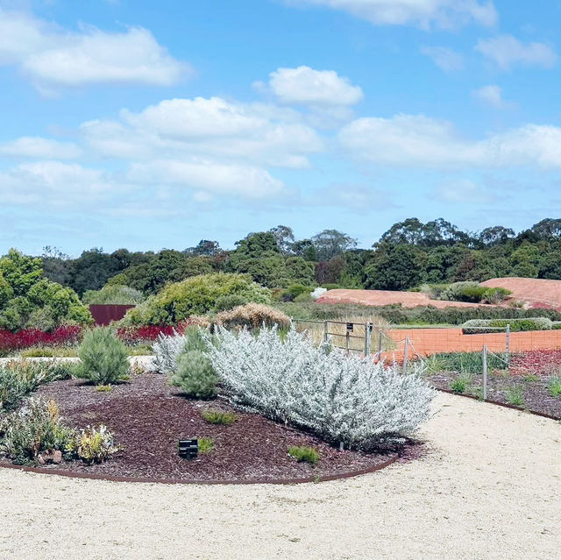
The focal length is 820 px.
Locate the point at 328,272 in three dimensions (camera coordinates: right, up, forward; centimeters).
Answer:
(413, 68, 7050)

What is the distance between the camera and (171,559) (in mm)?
5637

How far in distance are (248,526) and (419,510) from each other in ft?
5.28

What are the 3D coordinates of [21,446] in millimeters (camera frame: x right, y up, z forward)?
(-2613, -1680, 8227)

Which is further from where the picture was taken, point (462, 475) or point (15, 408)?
point (15, 408)

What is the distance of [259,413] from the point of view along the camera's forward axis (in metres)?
10.1

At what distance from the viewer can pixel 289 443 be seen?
896 cm

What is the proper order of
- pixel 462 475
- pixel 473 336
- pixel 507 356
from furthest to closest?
pixel 473 336 → pixel 507 356 → pixel 462 475

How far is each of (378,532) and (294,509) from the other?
844 millimetres

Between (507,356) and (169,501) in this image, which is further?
(507,356)

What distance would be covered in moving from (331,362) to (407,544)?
3719 mm

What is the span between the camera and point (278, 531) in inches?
249

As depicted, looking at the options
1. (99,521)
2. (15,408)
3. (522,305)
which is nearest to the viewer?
(99,521)

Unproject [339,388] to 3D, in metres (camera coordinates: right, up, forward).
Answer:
(0.67, -1.23, 9.23)

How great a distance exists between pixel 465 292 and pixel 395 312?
43.0ft

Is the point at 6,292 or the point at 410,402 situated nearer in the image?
the point at 410,402

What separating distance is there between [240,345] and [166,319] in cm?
1352

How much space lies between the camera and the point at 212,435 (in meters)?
8.98

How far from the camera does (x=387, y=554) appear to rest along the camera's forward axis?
232 inches

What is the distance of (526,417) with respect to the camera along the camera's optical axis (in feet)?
40.0

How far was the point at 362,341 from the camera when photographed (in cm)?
2102

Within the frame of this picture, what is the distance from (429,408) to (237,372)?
2.47m

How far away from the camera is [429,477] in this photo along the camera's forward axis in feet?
27.6
